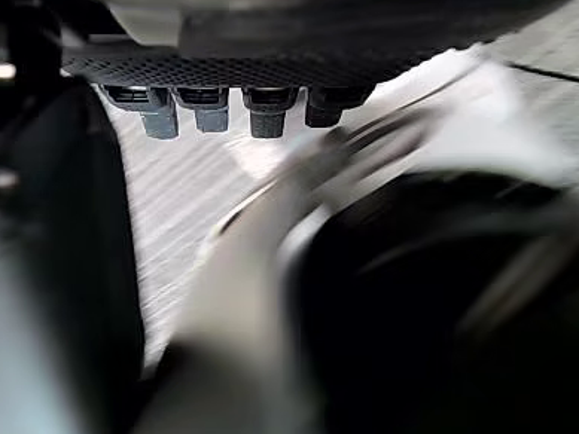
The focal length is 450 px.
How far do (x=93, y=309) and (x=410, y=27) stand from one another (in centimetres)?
5.5

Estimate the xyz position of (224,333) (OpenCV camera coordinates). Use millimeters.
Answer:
(-13, 23, 89)

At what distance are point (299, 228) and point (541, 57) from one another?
0.626m

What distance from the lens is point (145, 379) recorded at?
0.071 meters

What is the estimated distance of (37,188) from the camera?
0.155 ft

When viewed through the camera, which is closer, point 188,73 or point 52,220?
point 52,220

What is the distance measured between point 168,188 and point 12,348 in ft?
2.014

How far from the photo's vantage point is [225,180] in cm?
63.9

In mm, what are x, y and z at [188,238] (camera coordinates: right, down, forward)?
(-154, 33, 670)

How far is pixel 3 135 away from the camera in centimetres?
4.4

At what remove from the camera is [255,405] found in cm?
7.3

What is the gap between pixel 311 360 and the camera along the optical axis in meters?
0.081

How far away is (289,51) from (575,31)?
74.0cm

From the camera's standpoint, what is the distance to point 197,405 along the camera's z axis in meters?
0.072

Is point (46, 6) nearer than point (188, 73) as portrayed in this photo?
Yes

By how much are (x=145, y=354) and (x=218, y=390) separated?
0.55 inches

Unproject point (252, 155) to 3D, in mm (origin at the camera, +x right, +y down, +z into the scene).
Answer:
(-53, -87, 627)

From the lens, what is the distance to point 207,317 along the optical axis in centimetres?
9.4

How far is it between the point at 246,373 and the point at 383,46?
5.8 centimetres

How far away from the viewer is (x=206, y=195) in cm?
64.8

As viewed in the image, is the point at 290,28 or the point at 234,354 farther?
the point at 234,354
